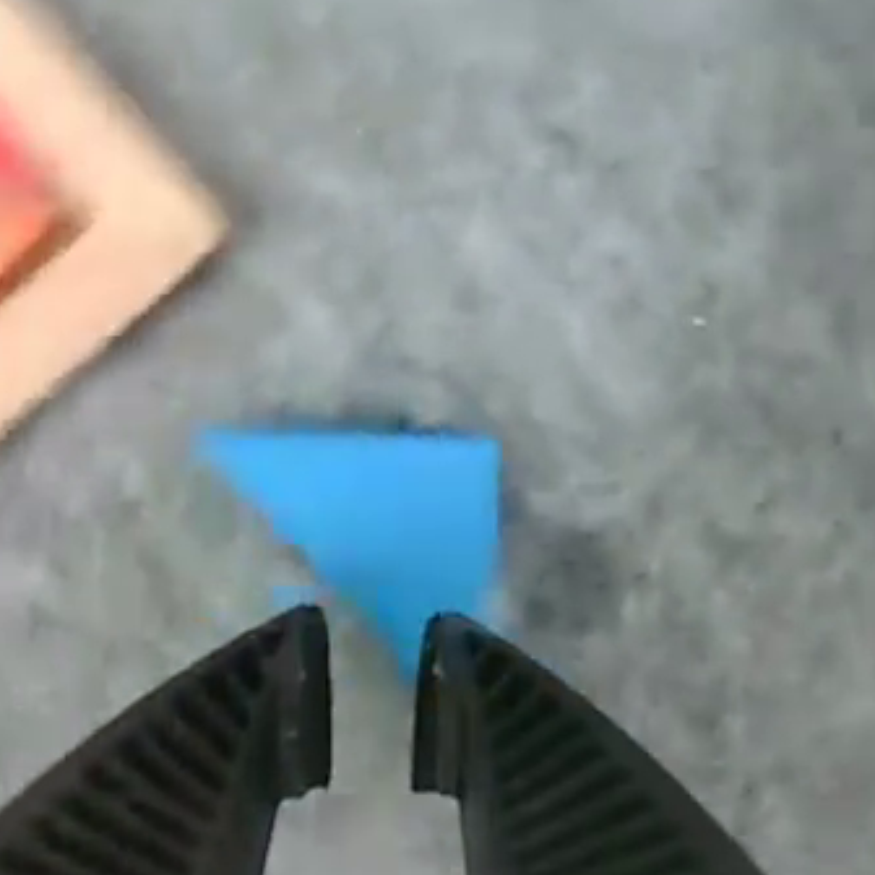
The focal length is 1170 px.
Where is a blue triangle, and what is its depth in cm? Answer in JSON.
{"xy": [389, 514], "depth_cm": 13.5}
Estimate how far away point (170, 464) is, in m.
0.136
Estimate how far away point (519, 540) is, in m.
0.144
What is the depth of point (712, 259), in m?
0.141
